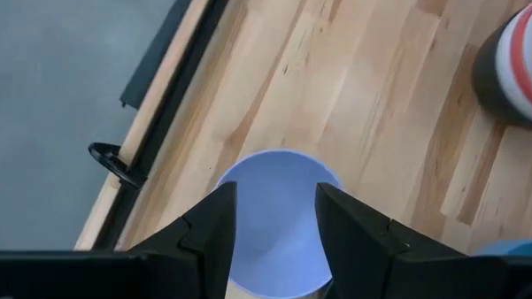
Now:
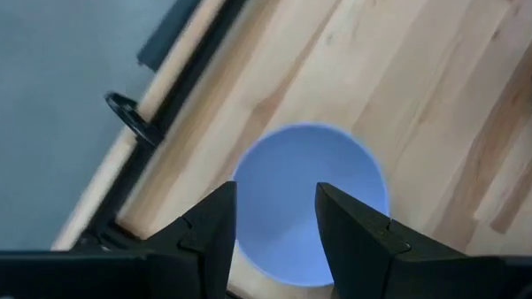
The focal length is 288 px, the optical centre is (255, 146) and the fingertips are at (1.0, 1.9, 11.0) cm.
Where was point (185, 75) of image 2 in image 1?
[162, 111]
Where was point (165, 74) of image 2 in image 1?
[145, 111]
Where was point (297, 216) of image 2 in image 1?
[279, 234]
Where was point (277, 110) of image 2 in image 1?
[246, 139]
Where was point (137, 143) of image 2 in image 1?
[121, 186]
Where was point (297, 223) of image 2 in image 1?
[280, 241]
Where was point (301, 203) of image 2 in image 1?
[281, 222]
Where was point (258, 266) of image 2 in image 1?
[246, 288]
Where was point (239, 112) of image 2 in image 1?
[212, 144]
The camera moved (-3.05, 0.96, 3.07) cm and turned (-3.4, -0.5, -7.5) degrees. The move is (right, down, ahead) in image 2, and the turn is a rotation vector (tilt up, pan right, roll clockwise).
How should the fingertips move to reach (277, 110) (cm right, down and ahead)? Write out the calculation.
In image 1: (246, 139)
Lens distortion: small
Corrected for the turn = (246, 139) rotated by (3.4, 0.5, 7.5) degrees = (251, 121)
Parallax in x = 251 - 277 = -26 px
Pixels from centre = 251 - 255 = -4 px
Depth = (focal length * move right - pixels from centre * move ahead) / parallax = (288 * (-3.05) - (-4) * 3.07) / (-26) = (-878.4 - (-12.28)) / (-26) = -866.12 / (-26) = 33.3 cm
Right of the camera = (x - centre x) * depth / focal length = (277 - 255) * 33.3 / 288 = 2.5 cm
Down from the camera = (y - centre y) * depth / focal length = (110 - 146) * 33.3 / 288 = -4.2 cm
From the fingertips = (right, down, depth) - fingertips = (2.5, -4.2, 33.3) - (1.0, 1.9, 11.0) = (1.5, -6.1, 22.3) cm
Between the fingers? no
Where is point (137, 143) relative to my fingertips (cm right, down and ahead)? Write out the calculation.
In image 1: (121, 186)
Lens distortion: small
Corrected for the turn = (121, 186) rotated by (3.4, 0.5, 7.5) degrees = (122, 151)
Parallax in x = 122 - 137 = -15 px
Pixels from centre = 122 - 255 = -133 px
Depth = (focal length * move right - pixels from centre * move ahead) / parallax = (288 * (-3.05) - (-133) * 3.07) / (-15) = (-878.4 - (-408.31)) / (-15) = -470.09 / (-15) = 31.3 cm
Right of the camera = (x - centre x) * depth / focal length = (137 - 255) * 31.3 / 288 = -12.8 cm
Down from the camera = (y - centre y) * depth / focal length = (143 - 146) * 31.3 / 288 = -0.3 cm
From the fingertips = (right, down, depth) - fingertips = (-12.8, -0.3, 31.3) - (1.0, 1.9, 11.0) = (-13.8, -2.2, 20.3) cm
Between the fingers? no
